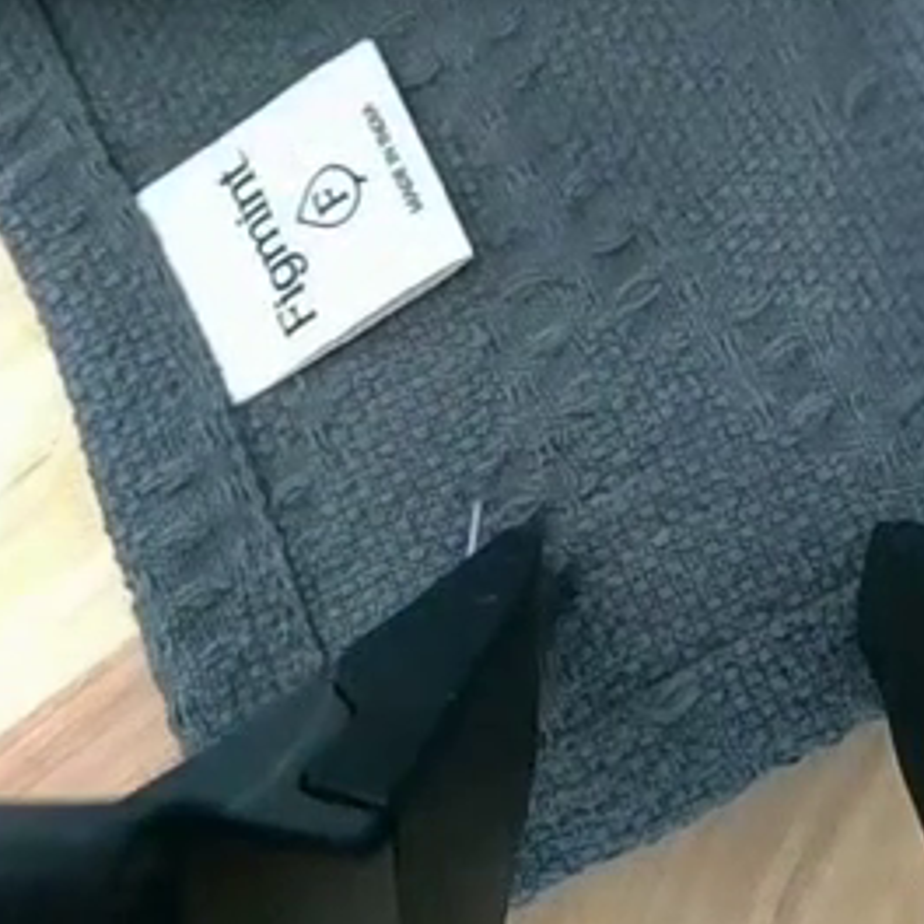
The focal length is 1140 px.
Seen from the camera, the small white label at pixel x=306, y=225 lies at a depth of 11.3 cm.
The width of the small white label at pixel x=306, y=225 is 2.9 cm.
